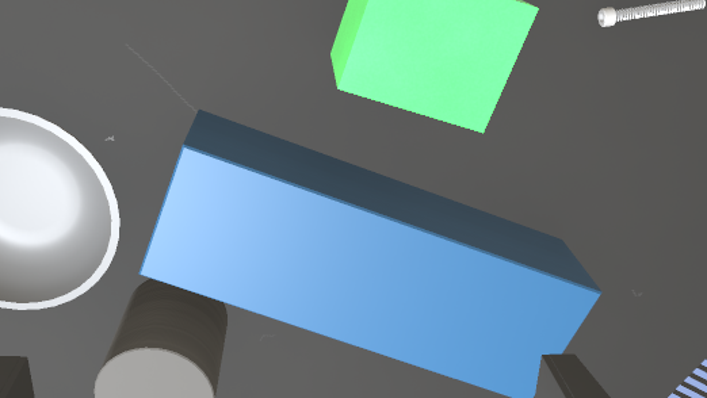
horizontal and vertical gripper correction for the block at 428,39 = 4.1 cm to the right; 4.5 cm up
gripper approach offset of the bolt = 12.6 cm
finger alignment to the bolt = 12.1 cm to the right; 4.6 cm up
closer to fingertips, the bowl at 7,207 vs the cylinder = The cylinder
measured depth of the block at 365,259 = 22.1 cm
